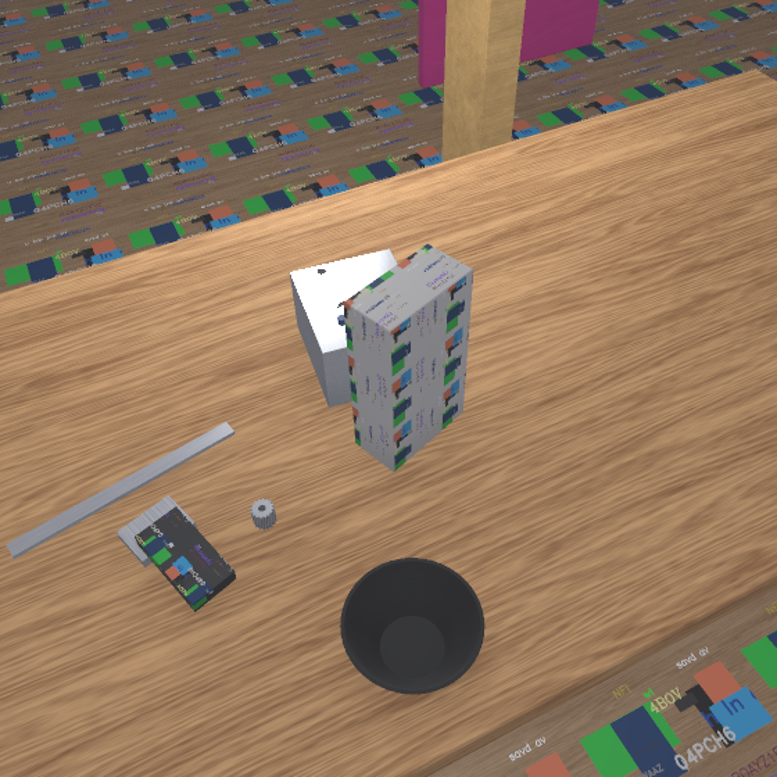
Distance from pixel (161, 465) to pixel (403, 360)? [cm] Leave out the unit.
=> 26.9
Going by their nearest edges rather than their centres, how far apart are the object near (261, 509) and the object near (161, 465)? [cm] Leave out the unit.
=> 9.3
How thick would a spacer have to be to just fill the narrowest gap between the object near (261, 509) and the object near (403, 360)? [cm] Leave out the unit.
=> 10.6
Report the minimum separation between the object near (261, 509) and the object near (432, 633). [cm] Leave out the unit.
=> 11.6
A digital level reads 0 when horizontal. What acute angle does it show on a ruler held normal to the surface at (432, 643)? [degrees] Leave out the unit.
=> 90
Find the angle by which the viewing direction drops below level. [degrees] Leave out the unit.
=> 48
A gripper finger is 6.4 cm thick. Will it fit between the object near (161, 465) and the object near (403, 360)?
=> yes
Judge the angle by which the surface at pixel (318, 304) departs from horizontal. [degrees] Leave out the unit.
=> 0
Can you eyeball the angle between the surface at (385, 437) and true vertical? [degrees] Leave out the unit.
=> 0
